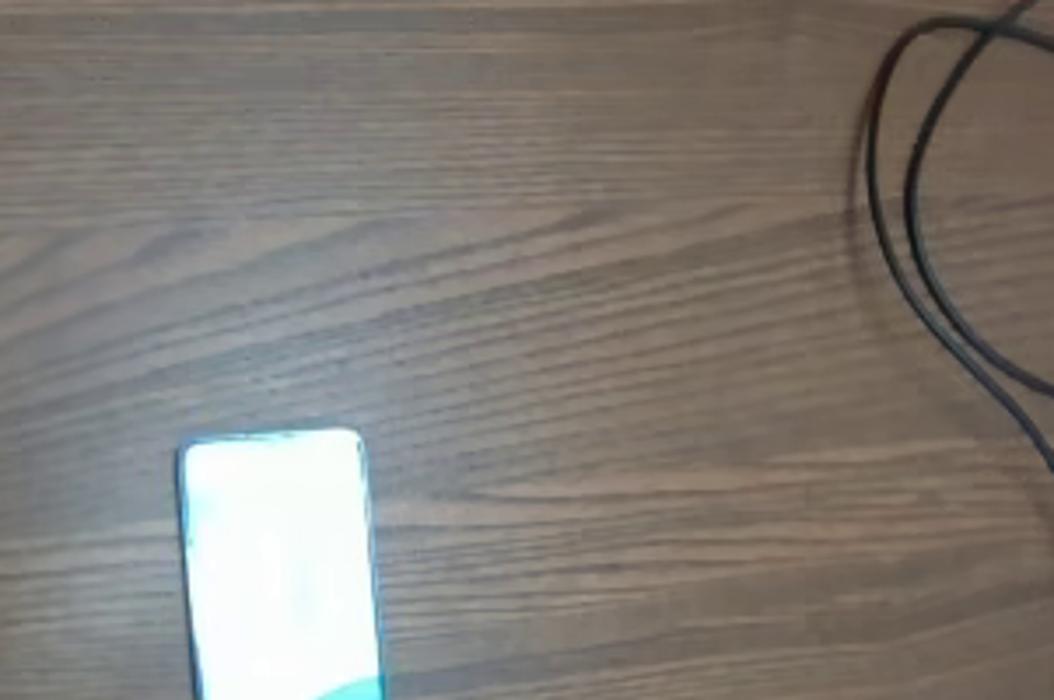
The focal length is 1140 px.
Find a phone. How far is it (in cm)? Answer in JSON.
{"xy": [274, 502], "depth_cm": 45.6}
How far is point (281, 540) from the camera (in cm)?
45.5
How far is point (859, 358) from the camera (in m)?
0.536
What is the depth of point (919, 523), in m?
0.538
